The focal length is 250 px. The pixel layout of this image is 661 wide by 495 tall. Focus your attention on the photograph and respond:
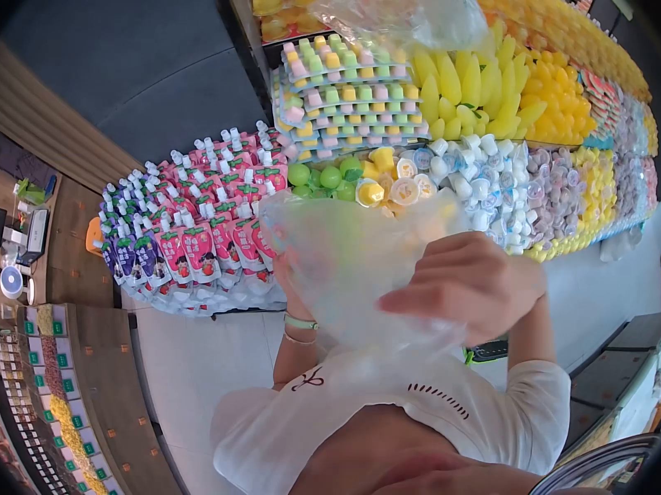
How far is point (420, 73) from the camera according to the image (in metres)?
0.396

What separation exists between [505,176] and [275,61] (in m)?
0.600

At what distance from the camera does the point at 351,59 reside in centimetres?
34.5

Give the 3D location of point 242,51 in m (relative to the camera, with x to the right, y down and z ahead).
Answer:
(-0.135, -0.304, 0.286)

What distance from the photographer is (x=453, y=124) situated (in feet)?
1.398

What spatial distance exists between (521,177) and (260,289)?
2.100ft

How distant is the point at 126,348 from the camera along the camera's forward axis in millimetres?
1247

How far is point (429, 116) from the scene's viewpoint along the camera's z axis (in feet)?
1.407

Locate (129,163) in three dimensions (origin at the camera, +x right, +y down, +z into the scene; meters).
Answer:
(-0.468, -0.195, 0.425)

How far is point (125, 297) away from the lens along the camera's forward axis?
152.7 cm

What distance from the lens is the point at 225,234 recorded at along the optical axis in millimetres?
460

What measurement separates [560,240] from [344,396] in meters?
0.770

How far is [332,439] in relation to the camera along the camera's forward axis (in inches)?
7.14

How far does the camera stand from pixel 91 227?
121.3 cm

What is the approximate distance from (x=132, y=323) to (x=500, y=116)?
91.02 inches

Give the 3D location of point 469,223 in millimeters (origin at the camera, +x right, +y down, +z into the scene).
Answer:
(304, -51, 490)
